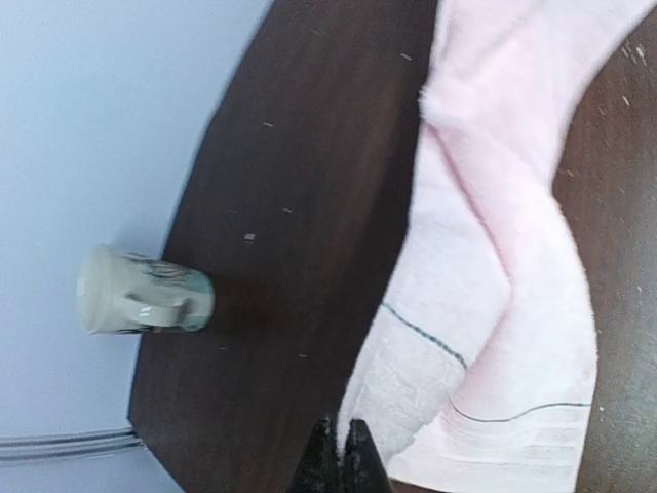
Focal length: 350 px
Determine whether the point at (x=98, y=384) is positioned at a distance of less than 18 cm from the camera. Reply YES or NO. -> NO
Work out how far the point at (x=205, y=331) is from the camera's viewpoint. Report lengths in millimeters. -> roughly 381 mm
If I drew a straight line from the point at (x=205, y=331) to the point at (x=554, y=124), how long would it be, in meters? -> roughly 0.407 m
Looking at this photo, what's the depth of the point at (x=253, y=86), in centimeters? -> roughly 42.0 cm
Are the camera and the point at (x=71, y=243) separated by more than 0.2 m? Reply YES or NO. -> YES
